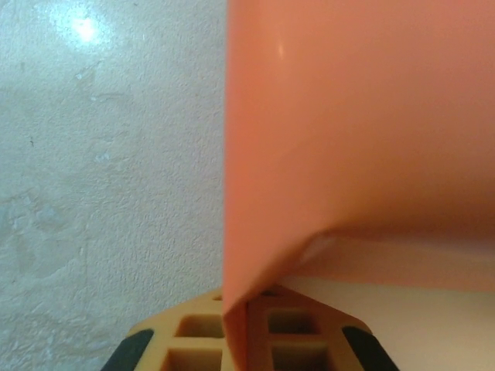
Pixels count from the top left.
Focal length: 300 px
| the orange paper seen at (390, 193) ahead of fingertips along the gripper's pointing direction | 0.7 in |
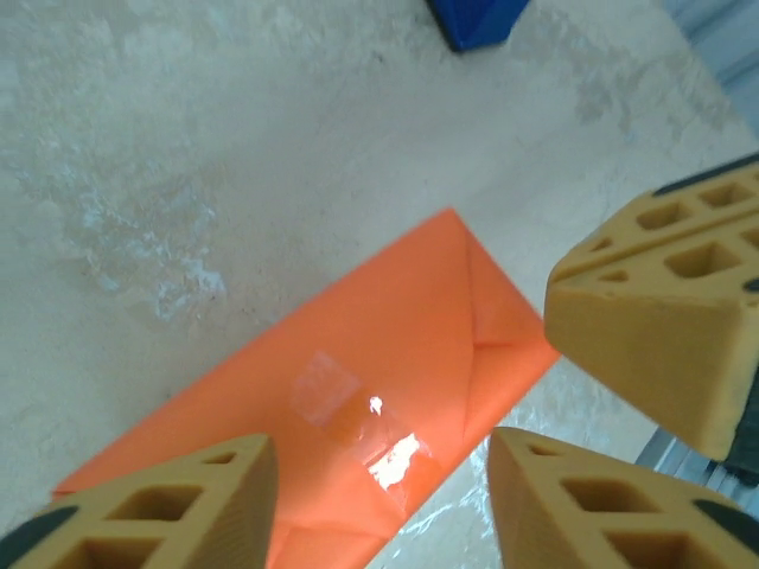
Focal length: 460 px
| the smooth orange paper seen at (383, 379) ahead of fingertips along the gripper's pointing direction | 1.7 in |
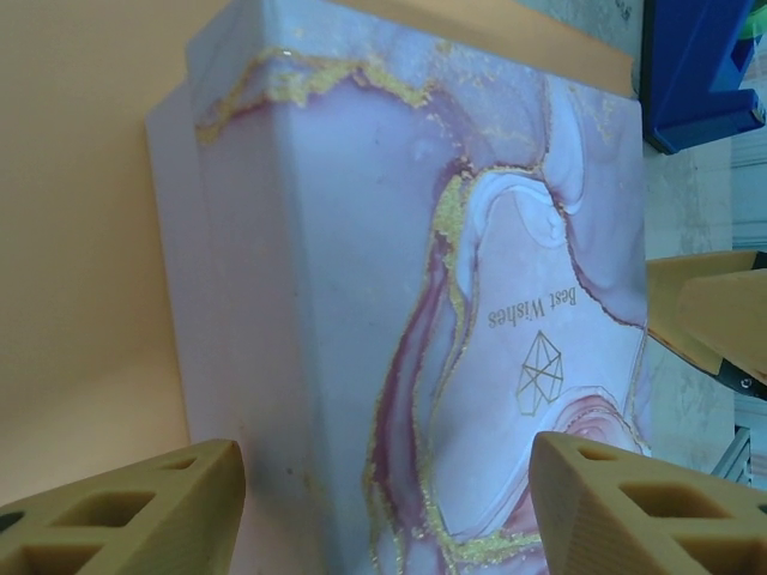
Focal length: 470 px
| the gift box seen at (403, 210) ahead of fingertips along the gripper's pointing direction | 0.6 in |
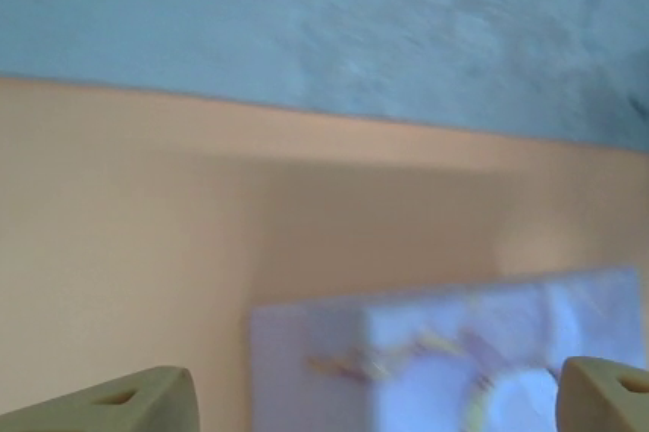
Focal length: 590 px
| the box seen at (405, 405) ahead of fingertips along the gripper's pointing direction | 1.8 in |
